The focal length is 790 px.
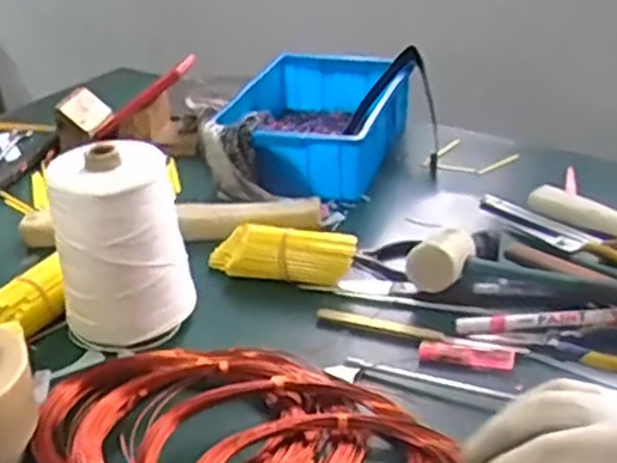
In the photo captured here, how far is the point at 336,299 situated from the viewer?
2.505 ft

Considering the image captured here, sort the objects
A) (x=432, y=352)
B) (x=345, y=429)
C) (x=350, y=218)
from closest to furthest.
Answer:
1. (x=345, y=429)
2. (x=432, y=352)
3. (x=350, y=218)

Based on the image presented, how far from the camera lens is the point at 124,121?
1.148 m

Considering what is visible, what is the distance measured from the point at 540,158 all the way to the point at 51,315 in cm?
65.1

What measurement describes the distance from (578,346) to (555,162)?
0.422m

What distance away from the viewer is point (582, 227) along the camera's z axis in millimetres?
865

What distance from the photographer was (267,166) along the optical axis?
952mm

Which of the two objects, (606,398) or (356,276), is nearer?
(606,398)

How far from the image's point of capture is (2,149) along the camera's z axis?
1.212 metres

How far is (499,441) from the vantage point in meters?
0.362

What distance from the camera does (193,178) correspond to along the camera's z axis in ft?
3.651

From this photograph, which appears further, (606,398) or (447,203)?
(447,203)

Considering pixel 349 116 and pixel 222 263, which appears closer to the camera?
pixel 222 263

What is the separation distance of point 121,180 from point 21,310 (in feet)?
0.545

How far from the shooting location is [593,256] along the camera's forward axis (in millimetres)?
817

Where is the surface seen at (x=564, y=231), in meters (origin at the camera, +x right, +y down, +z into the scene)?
(0.271, 0.001, 0.855)

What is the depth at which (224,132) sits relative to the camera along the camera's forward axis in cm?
93.6

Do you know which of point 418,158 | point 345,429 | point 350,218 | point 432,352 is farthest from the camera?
point 418,158

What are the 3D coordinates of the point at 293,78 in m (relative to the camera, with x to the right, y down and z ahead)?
(-0.024, -0.229, 1.204)

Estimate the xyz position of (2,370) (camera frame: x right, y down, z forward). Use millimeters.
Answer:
(-220, 100, 553)

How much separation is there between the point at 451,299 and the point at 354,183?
24.2 centimetres

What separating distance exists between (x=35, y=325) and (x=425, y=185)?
19.97 inches

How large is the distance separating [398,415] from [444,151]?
1.988 ft
